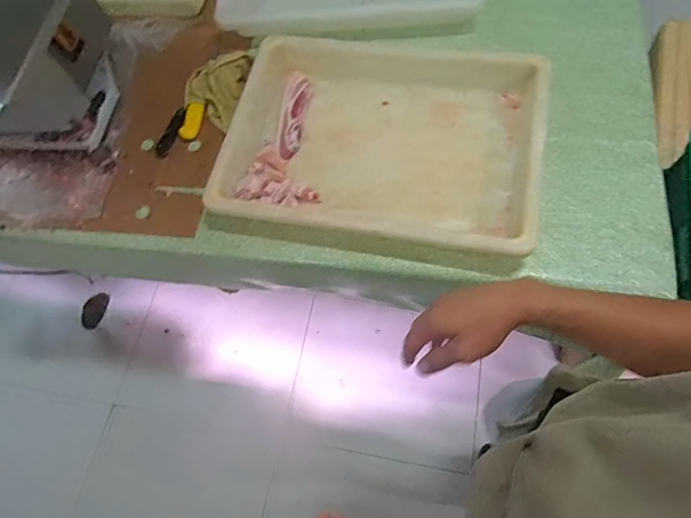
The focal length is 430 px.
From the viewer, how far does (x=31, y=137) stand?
0.93 metres

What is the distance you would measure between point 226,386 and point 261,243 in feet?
2.79

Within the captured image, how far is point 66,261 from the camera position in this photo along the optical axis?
1.03m

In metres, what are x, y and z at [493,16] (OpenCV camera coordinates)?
(0.330, -0.538, 0.936)

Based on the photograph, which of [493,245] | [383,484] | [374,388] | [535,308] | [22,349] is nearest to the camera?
[535,308]

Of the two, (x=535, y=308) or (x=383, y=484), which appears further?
(x=383, y=484)

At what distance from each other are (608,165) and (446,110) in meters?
0.33

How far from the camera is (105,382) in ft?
5.29

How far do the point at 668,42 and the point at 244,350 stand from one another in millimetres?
1500

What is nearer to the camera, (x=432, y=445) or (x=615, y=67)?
(x=615, y=67)

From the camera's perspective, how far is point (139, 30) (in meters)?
1.06

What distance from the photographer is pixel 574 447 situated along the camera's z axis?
367 mm

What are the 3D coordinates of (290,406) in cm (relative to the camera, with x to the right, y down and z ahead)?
(-17.4, 47.8, 141.7)

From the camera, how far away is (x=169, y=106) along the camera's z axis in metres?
0.98

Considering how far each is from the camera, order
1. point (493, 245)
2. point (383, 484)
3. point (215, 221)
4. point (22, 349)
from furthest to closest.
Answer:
point (22, 349) > point (383, 484) > point (215, 221) > point (493, 245)

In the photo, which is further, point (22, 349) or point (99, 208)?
point (22, 349)

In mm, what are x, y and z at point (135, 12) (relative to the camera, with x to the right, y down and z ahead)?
(-498, -590, 1074)

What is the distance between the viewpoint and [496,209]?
77.5 centimetres

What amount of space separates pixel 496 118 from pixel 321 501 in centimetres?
115.6

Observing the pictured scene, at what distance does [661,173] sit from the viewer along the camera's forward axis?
0.75 m

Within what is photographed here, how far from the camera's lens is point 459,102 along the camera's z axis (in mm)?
873

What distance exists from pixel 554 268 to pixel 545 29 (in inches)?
21.76

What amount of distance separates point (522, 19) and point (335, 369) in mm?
1128
